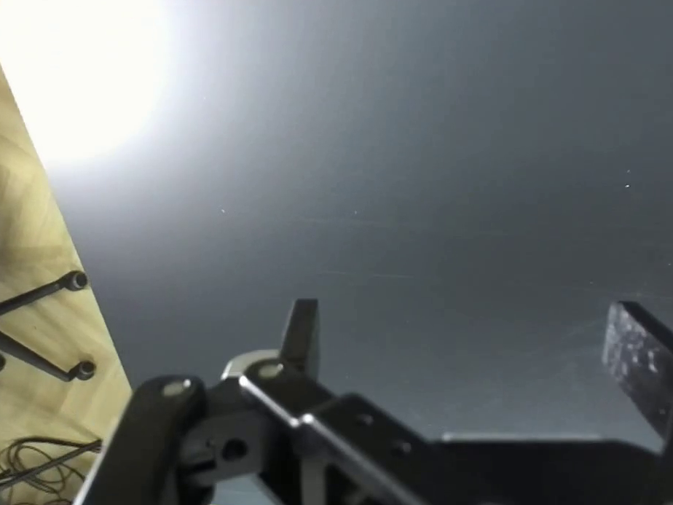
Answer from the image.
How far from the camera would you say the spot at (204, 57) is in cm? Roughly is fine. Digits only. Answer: 49
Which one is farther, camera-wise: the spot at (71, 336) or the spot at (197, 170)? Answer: spot at (71, 336)
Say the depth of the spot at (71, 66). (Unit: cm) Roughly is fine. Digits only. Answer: 54
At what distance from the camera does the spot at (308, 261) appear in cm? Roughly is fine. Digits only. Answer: 56
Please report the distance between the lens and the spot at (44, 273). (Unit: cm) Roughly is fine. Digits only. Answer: 172
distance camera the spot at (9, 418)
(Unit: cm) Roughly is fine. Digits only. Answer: 217
